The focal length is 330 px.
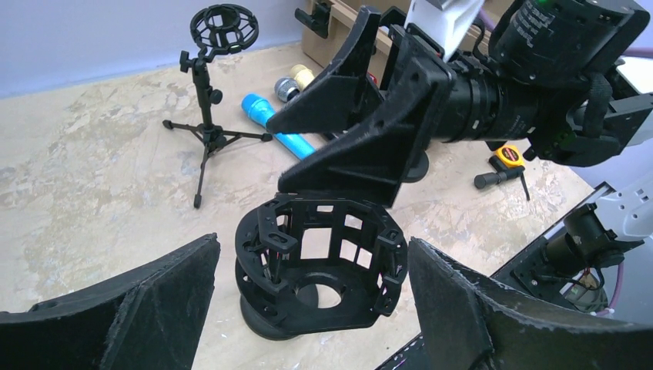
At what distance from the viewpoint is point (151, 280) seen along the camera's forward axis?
90 mm

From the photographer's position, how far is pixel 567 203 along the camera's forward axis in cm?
70.0

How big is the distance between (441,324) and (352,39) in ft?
0.683

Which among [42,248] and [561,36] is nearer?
[561,36]

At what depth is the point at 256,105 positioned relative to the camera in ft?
2.084

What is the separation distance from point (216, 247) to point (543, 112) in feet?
0.816

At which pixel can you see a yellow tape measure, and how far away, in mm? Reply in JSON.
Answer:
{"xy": [506, 156], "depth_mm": 720}

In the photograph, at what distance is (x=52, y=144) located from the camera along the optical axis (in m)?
0.546

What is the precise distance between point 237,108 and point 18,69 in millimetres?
383

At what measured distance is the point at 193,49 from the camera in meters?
0.739

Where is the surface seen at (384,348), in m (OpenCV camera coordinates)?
(0.074, 0.226, 0.463)

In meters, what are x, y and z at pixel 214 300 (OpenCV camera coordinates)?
(-0.163, 0.156, 0.457)

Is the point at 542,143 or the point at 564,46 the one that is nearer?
the point at 564,46

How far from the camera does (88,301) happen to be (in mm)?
75

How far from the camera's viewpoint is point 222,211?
53.7cm

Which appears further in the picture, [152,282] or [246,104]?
[246,104]

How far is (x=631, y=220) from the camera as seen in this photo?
45.0 cm

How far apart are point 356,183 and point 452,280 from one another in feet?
0.430
